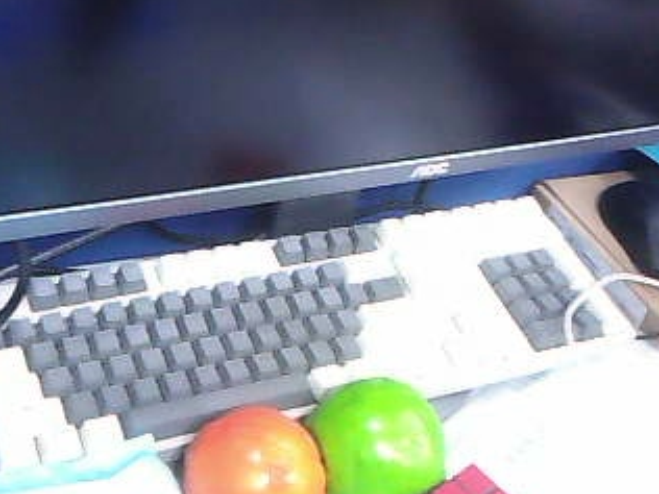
the keyboard located at column 274, row 326-to-point at column 584, row 176 depth gap (mm)	234
the smaller green apple located at column 378, row 447 distance from the keyboard located at column 274, row 326 (mm)	119
range to the orange fruit located at column 253, row 482 (mm)	493
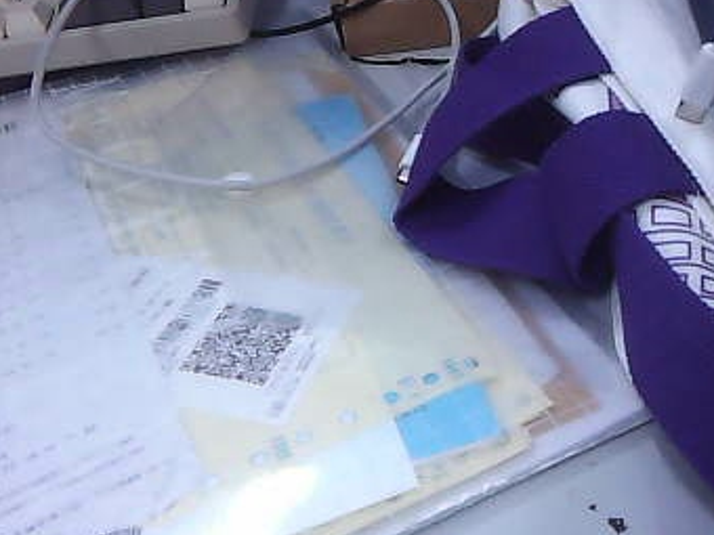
the qr code label located at column 238, row 345 distance from the point at column 280, row 506 (mm)	62
range to the qr code label located at column 238, row 345 (mm)	298
